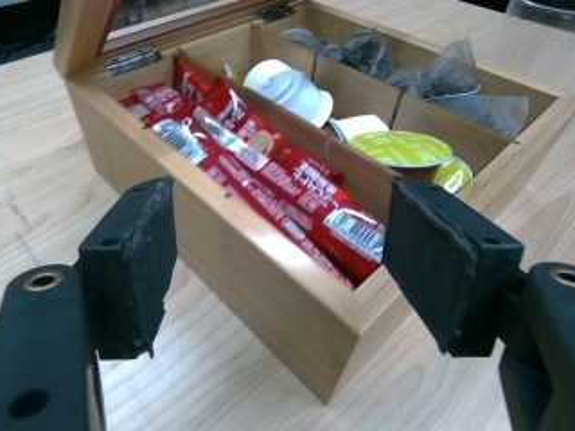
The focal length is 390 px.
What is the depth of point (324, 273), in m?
0.146
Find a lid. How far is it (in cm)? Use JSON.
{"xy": [94, 36], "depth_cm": 23.3}
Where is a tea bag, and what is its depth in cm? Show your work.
Pixel: (450, 78)
Opposite edges: (440, 53), (445, 96)
Span in the image = √((445 − 440)² + (96 − 53)²) = 43 px
Actual span ≈ 2.9 cm
Depth = focal length × actual span ÷ span in the image = 390 × 2.9 ÷ 43 = 26.3 cm
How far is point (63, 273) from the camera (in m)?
0.072
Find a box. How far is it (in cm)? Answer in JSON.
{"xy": [322, 324], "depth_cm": 14.5}
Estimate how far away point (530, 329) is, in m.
0.066
